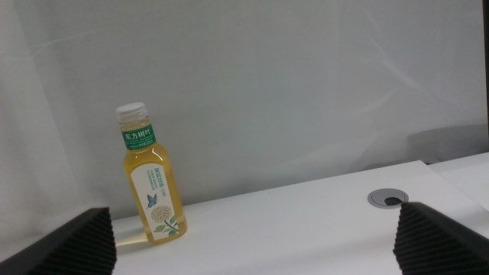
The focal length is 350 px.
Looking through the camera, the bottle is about 19 in away.
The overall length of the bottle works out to 8 in.
